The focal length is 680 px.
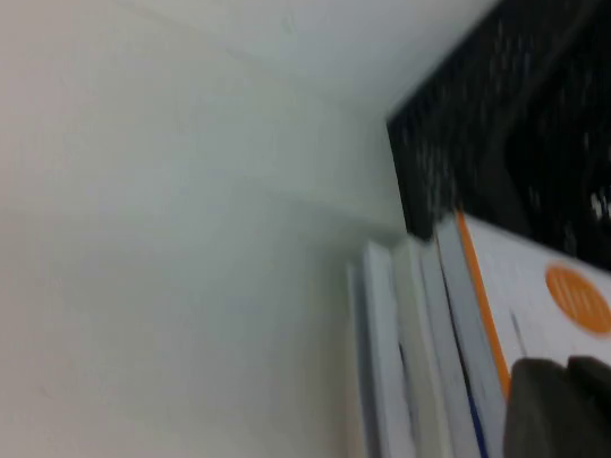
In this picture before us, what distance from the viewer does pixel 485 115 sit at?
53.8 cm

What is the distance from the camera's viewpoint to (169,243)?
0.410 m

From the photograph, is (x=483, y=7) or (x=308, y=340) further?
(x=483, y=7)

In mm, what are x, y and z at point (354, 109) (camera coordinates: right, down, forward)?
(46, -113, 648)

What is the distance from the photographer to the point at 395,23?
0.584 meters

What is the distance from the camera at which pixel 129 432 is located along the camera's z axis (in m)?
0.317

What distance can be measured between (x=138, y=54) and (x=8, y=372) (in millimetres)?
294

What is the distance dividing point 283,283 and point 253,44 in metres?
0.247

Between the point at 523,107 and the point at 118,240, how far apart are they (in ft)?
1.002

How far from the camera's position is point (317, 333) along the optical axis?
42.4cm

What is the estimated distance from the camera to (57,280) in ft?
1.148

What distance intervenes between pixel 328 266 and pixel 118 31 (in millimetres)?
245

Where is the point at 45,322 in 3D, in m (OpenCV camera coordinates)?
(-0.126, 0.045, 0.331)

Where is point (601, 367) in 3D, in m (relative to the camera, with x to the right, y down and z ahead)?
(0.045, 0.021, 0.106)

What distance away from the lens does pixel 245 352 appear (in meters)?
0.385

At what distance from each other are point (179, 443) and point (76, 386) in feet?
0.183

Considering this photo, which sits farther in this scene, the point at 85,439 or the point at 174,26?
the point at 174,26

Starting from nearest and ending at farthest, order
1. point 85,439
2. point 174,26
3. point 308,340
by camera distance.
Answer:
point 85,439 → point 308,340 → point 174,26

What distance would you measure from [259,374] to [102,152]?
6.81 inches

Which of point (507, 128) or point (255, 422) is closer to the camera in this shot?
point (255, 422)

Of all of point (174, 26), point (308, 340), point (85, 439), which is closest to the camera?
point (85, 439)

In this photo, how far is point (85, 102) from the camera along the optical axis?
454 millimetres

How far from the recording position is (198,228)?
43.3 centimetres
